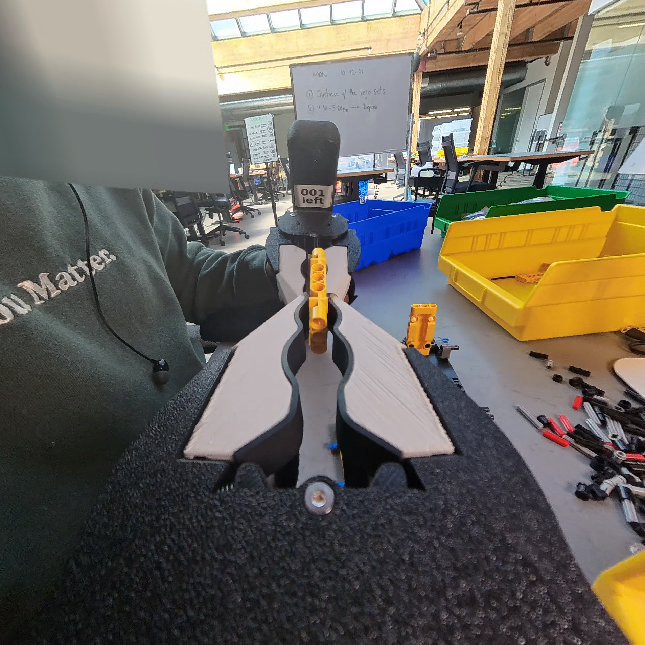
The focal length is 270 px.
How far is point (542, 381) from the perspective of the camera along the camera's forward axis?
26.9cm

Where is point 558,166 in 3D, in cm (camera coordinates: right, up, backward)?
(406.3, 269.5, -471.2)

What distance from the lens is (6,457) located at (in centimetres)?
13.9

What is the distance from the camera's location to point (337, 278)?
0.769 feet

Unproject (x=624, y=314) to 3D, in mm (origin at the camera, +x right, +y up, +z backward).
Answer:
(342, 10, -309)

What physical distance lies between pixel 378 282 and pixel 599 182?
20.195ft

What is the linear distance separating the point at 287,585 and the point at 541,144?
22.882 feet

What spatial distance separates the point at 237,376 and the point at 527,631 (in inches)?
3.01

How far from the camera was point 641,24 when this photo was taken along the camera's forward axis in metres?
3.458

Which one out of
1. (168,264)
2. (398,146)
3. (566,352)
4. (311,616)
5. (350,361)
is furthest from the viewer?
(398,146)

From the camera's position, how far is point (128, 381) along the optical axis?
207 millimetres

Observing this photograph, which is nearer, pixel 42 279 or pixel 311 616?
pixel 311 616

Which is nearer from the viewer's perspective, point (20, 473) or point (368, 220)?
point (20, 473)

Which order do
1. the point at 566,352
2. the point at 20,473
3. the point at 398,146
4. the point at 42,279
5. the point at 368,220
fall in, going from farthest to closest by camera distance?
the point at 398,146 > the point at 368,220 > the point at 566,352 > the point at 42,279 > the point at 20,473

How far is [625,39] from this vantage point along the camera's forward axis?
3640 millimetres

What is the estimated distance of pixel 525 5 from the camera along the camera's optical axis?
4.573 metres

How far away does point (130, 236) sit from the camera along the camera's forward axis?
274 millimetres

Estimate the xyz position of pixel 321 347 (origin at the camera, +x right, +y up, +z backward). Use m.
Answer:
(-0.001, -0.011, -0.126)

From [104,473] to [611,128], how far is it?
645.4 cm

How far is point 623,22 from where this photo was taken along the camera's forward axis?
363.8cm

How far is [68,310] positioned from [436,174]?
113.02 inches

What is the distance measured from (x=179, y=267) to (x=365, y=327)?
0.365m

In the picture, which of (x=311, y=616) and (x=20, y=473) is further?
(x=20, y=473)
